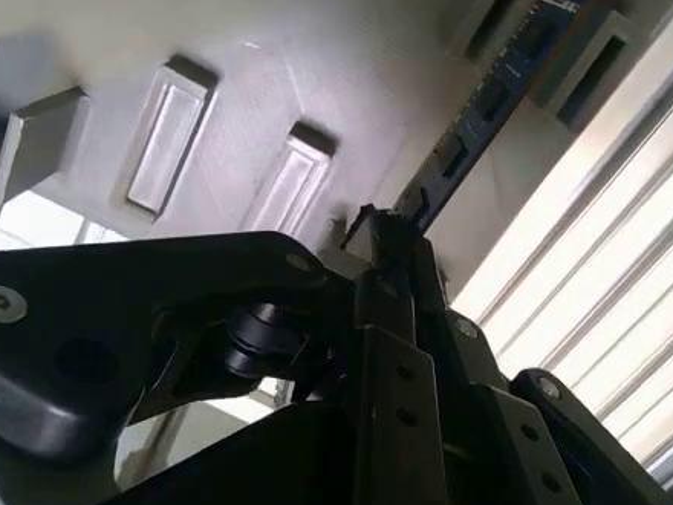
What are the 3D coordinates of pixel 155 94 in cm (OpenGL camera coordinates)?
(-6.1, 5.4, -21.2)

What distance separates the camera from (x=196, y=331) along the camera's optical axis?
95 millimetres

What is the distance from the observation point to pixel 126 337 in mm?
79

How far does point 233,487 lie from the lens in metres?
0.069

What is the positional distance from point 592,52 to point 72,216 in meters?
0.203

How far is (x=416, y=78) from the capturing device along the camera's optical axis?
208mm

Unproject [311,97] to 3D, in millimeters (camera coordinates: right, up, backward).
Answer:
(-9, 54, -214)

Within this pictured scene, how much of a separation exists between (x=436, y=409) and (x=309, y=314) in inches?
1.21

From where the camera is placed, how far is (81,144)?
0.751 feet

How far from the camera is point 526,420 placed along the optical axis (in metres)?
0.091

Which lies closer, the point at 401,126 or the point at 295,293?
the point at 295,293

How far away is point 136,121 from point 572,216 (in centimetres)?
16.8

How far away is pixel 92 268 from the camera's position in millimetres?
86

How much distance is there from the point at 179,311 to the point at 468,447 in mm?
48

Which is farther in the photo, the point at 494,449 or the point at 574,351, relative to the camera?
the point at 574,351

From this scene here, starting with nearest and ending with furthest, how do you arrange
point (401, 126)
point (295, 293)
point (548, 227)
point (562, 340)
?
point (295, 293)
point (401, 126)
point (548, 227)
point (562, 340)

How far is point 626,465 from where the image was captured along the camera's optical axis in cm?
9.5

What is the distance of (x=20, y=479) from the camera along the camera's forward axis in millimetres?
65

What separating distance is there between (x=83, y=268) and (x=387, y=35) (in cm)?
14.9

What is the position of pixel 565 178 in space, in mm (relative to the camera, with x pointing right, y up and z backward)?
(87, 28, -227)

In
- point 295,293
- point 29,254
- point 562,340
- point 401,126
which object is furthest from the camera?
point 562,340

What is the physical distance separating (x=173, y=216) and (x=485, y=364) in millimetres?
162

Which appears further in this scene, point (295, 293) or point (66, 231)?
point (66, 231)
